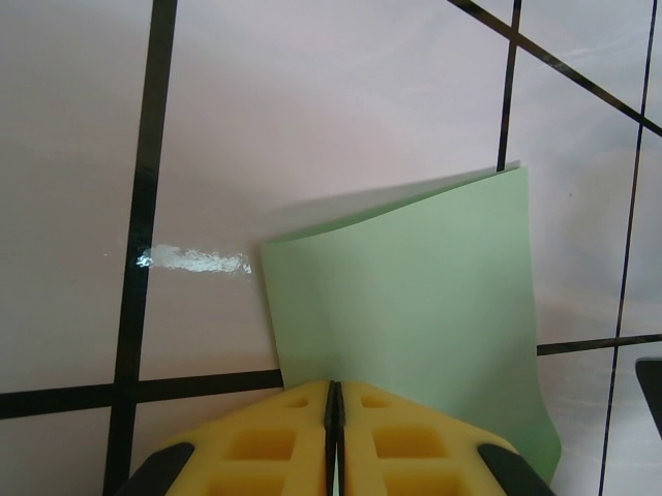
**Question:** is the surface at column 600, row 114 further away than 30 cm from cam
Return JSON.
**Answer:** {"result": false}

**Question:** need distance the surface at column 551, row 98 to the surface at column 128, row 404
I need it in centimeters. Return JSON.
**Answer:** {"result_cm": 15.3}

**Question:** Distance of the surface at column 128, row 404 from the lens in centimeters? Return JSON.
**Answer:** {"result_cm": 7.2}

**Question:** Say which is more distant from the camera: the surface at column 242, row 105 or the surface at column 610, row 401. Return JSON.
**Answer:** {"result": "surface at column 610, row 401"}

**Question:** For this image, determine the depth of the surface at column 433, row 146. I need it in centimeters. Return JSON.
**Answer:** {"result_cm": 10.9}

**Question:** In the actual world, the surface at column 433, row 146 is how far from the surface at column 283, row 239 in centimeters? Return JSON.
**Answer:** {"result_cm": 5.1}

